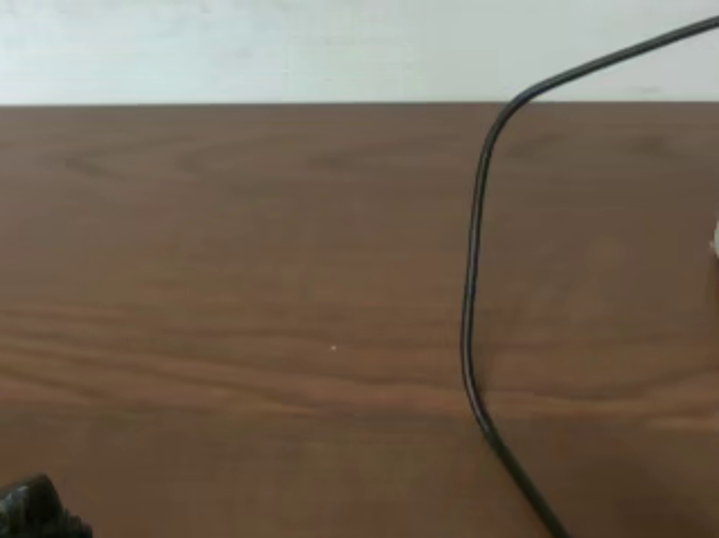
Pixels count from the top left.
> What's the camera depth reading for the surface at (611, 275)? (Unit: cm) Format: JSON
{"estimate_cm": 38.4}
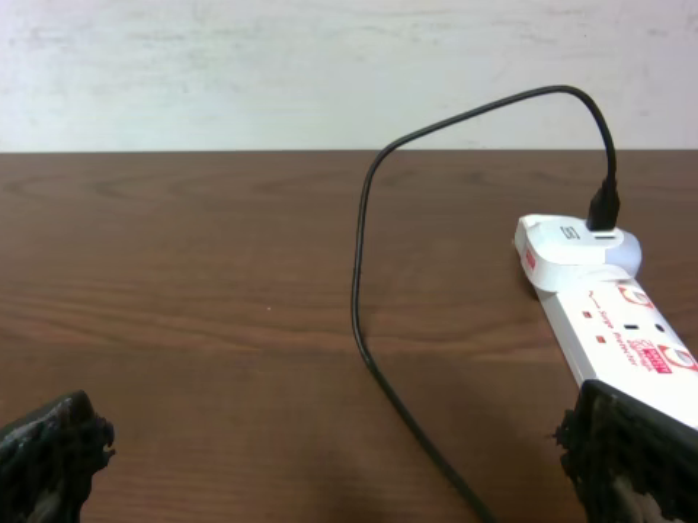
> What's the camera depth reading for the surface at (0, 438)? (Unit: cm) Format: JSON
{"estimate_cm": 7.2}
